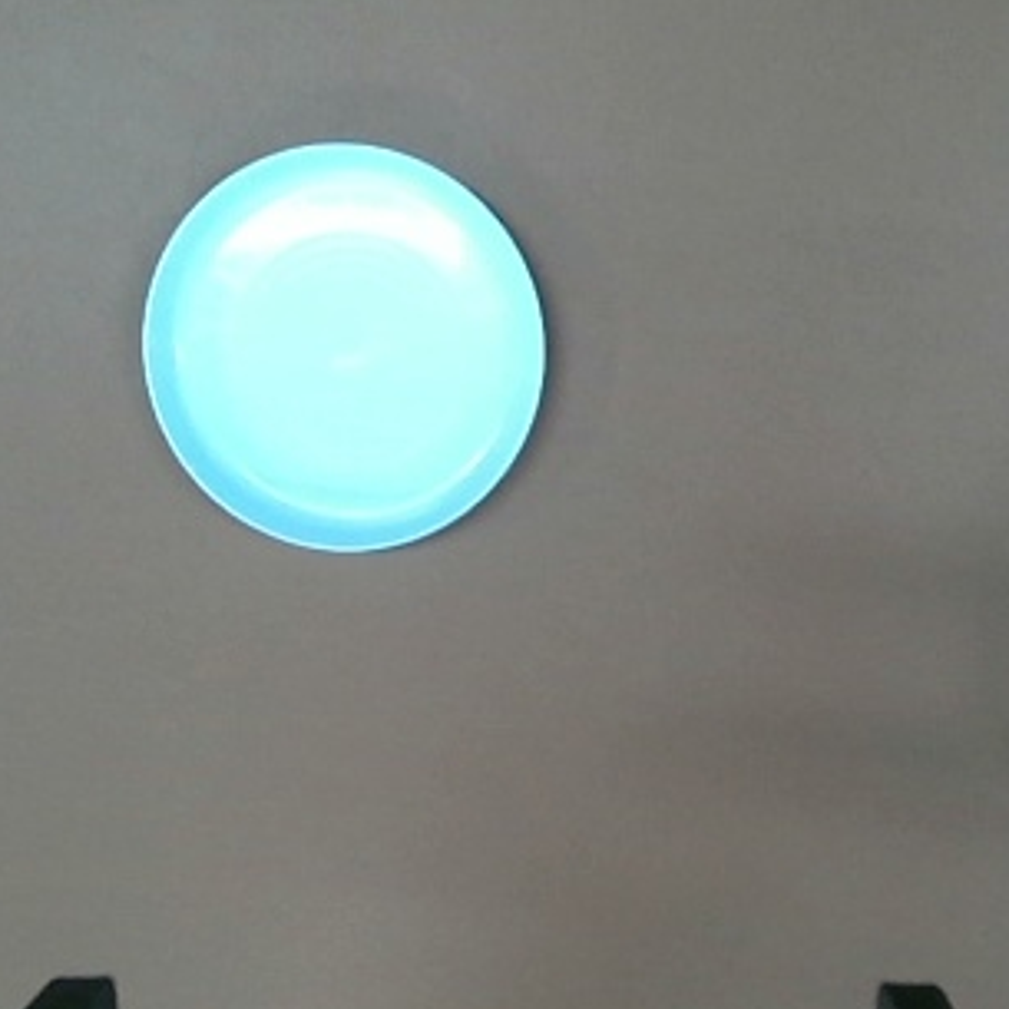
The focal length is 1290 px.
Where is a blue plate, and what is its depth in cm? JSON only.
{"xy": [342, 306], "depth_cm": 59.5}
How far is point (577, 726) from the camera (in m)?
0.64
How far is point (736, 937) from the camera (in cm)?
66.0
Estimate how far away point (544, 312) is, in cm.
60.4
